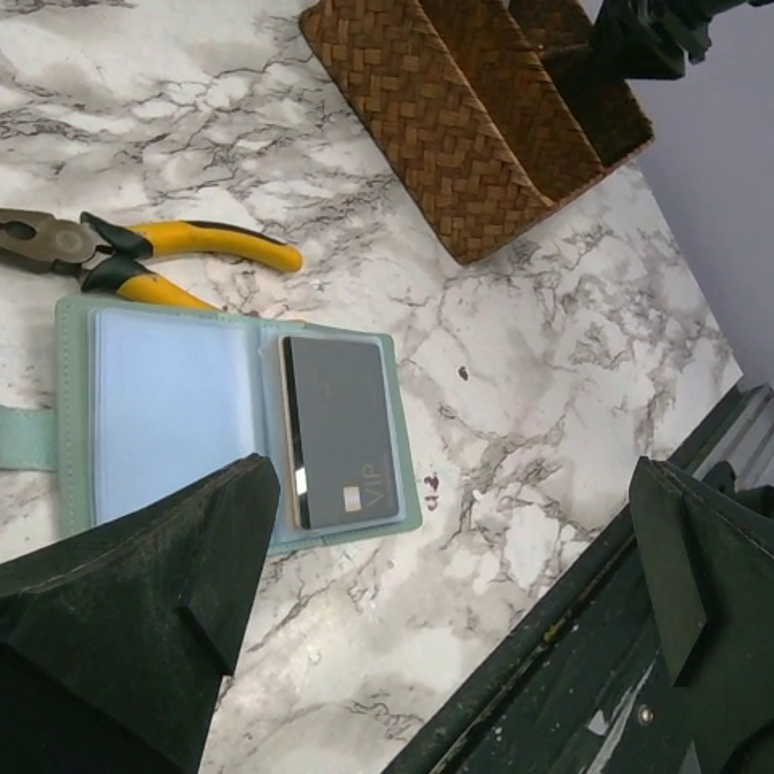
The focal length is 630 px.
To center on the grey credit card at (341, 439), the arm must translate left.
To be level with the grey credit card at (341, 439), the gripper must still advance 9.0 centimetres.
